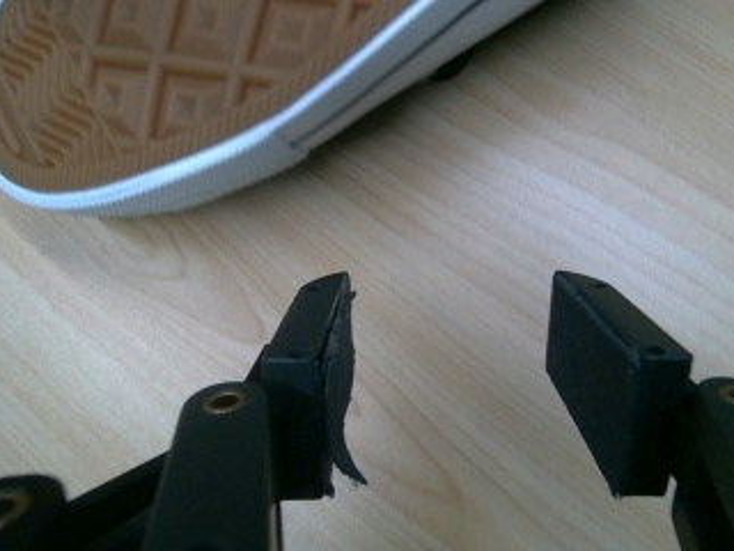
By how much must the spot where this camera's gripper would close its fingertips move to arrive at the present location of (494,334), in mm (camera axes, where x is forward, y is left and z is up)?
(47, -23, -12)

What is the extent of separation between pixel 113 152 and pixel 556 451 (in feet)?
0.506

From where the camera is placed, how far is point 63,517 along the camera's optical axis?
59mm

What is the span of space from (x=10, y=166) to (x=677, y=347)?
7.20 inches

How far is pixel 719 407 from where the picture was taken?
0.199ft

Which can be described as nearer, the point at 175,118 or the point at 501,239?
the point at 175,118

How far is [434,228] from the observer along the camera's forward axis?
0.169 metres

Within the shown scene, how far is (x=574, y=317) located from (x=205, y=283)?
12.7cm

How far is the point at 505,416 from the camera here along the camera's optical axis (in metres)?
0.151

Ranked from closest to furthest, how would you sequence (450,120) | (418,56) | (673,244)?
(418,56) < (673,244) < (450,120)

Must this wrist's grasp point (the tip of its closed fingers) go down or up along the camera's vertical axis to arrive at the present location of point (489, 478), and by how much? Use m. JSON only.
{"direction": "down", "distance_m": 0.055}

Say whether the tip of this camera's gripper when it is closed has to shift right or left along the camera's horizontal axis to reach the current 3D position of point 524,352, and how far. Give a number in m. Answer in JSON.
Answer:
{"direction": "right", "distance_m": 0.032}

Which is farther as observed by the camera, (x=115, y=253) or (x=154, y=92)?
(x=115, y=253)

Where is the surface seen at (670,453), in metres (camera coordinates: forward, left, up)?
(0.070, -0.045, -0.026)

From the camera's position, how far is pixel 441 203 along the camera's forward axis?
6.73 inches

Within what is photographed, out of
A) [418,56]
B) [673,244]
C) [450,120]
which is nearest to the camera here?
[418,56]

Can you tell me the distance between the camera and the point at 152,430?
165 millimetres

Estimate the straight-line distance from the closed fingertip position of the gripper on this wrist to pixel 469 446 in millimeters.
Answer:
62

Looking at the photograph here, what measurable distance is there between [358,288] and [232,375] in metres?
0.050

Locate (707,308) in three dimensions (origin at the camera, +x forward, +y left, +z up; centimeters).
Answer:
(15.1, -10.9, -1.1)

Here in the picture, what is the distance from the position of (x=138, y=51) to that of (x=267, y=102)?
4.2cm

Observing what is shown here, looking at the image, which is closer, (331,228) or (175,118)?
(175,118)

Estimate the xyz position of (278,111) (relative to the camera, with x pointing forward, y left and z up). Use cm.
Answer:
(12.9, 2.2, 4.2)

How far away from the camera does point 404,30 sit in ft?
0.408

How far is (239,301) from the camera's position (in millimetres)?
172

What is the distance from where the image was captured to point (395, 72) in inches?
5.33

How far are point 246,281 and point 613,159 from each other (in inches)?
5.26
